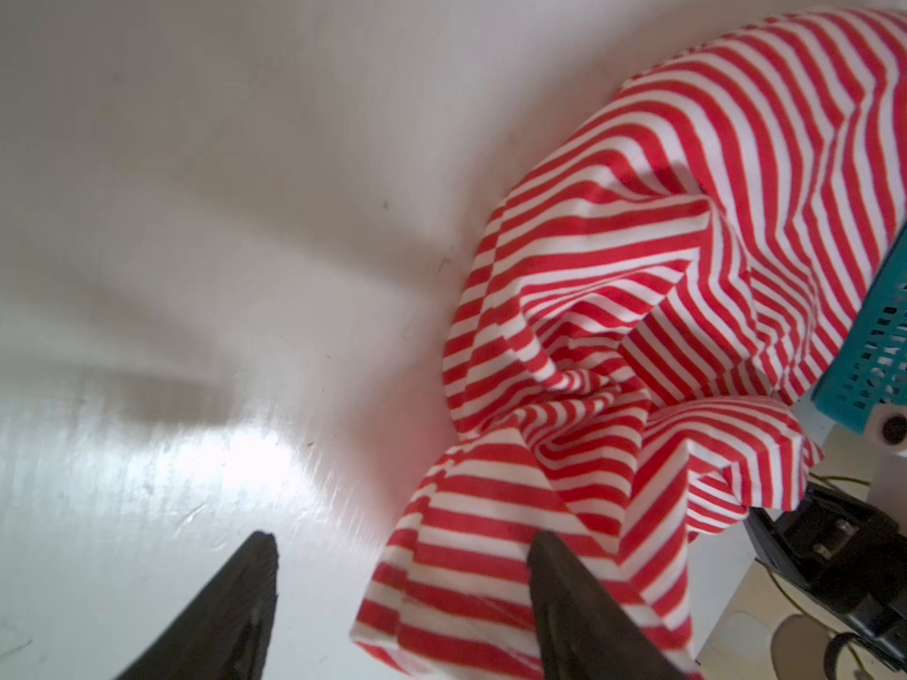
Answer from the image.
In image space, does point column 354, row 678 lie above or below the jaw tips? Below
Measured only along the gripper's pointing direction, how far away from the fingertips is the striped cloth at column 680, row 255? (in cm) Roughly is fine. 6 centimetres
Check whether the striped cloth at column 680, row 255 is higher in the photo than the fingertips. Yes
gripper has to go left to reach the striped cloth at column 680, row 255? No
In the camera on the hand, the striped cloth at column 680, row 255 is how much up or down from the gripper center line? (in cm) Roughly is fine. 5 centimetres up
